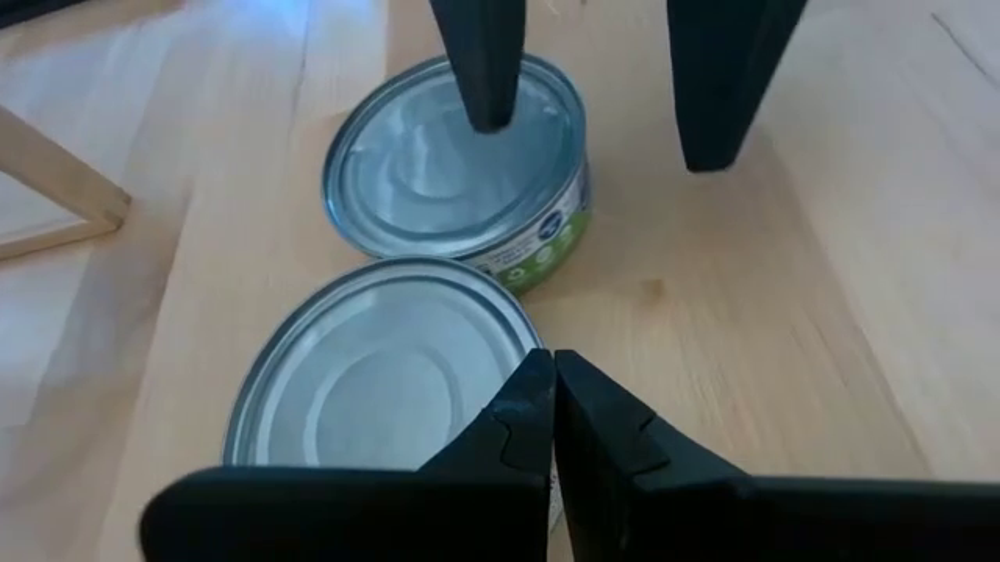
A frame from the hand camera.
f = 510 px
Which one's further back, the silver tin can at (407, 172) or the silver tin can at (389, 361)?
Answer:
The silver tin can at (407, 172), it's more distant.
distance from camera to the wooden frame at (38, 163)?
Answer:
Close to 196 millimetres.
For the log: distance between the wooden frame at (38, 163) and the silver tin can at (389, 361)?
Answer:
The distance is about 180 millimetres.
